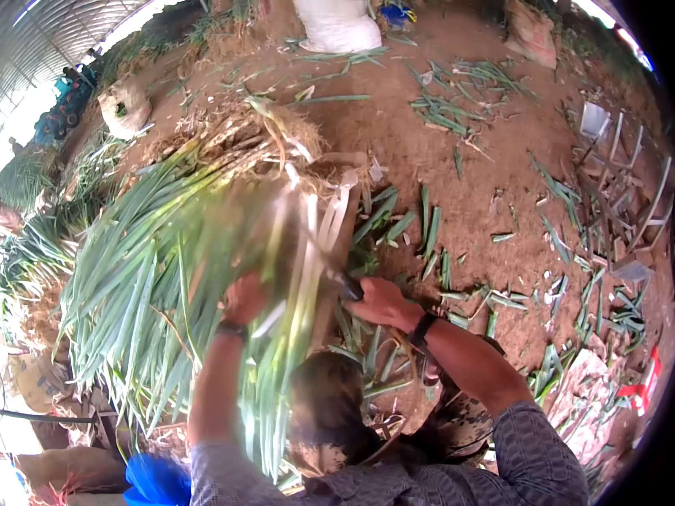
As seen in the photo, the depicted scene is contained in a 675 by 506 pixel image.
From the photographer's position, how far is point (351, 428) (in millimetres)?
410

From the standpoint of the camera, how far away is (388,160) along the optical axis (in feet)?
3.513

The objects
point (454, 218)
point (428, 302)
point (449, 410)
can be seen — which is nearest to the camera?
point (449, 410)

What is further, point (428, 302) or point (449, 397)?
point (428, 302)

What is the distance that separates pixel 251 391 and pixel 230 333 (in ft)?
0.834

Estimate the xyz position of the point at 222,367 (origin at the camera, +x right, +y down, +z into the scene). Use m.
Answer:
(-0.170, 0.181, 0.343)

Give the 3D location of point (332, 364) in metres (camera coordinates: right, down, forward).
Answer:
(-0.003, 0.188, 0.409)

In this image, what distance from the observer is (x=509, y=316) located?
79.2 centimetres

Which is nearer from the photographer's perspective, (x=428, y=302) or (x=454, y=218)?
(x=428, y=302)

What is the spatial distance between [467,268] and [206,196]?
88.1cm

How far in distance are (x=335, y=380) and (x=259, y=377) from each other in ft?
0.704

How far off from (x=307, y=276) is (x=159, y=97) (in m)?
2.649

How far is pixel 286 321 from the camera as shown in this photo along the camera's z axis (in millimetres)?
555

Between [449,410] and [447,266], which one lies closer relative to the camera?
[449,410]

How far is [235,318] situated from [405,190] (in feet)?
2.726

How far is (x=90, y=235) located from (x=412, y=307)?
0.736 m

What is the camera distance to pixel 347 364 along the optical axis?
43.4 cm

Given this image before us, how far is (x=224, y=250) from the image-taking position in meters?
0.586

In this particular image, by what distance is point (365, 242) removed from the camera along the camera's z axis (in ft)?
3.149

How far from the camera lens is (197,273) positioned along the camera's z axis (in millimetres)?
546

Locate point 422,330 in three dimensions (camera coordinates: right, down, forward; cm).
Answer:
(13.9, 12.2, 38.8)

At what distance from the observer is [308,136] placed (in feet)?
2.172

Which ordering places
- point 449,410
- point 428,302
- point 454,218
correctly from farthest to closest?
point 454,218
point 428,302
point 449,410
